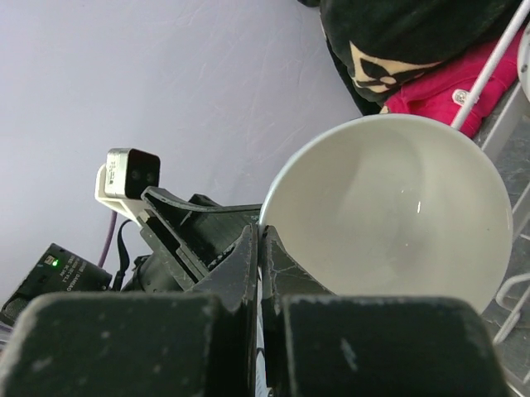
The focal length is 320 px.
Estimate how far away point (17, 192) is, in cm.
55.5
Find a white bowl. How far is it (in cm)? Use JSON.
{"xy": [391, 206], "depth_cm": 18.2}
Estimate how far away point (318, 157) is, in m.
0.153
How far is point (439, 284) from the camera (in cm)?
17.4
